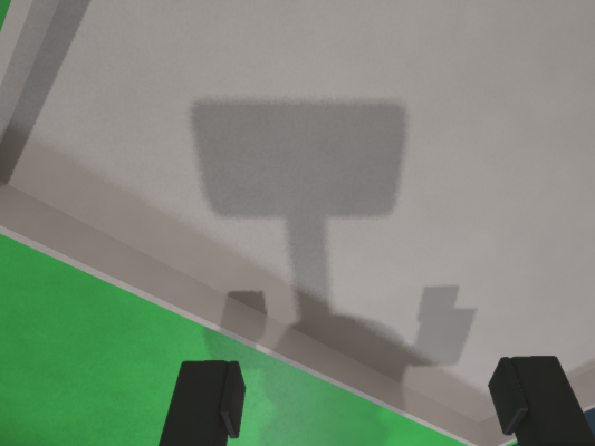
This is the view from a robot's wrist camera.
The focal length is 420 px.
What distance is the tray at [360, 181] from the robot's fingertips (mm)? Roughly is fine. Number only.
69
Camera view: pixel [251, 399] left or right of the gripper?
left
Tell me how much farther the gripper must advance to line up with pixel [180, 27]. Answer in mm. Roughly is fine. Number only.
65
